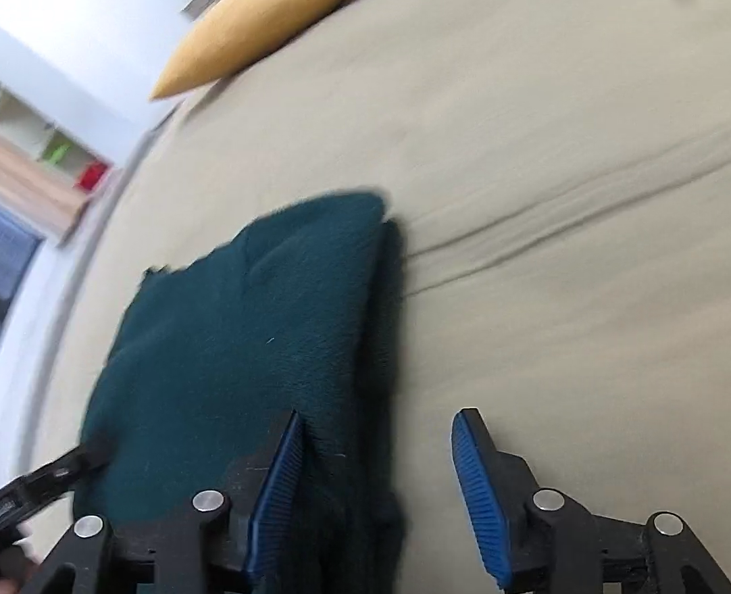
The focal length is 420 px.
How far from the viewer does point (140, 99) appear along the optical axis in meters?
1.909

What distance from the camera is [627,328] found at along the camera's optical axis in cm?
11.4

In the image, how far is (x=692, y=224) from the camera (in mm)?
114

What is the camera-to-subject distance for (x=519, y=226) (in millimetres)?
157

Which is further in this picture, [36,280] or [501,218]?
[36,280]

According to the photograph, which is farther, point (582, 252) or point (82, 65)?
point (82, 65)

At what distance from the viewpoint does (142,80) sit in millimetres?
1895

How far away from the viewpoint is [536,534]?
0.222 feet

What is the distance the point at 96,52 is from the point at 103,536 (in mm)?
2550

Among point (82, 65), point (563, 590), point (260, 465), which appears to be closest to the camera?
point (563, 590)

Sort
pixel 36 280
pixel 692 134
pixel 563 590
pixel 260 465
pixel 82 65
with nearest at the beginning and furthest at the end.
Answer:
pixel 563 590
pixel 260 465
pixel 692 134
pixel 82 65
pixel 36 280

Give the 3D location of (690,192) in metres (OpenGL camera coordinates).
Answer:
(0.122, 0.041, -0.119)

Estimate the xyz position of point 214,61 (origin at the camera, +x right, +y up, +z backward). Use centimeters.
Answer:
(-25.6, 40.1, -59.8)

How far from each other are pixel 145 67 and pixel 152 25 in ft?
0.825

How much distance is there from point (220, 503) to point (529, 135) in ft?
0.630

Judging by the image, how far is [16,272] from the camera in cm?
207.5

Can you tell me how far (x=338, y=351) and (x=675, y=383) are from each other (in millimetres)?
110

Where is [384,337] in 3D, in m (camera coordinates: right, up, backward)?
(0.008, -0.016, -0.164)

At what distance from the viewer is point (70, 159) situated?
2.178 metres

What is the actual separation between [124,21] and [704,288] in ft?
8.326

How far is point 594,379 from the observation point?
0.370 ft

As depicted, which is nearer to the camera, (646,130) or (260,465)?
(260,465)

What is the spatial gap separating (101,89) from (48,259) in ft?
4.044
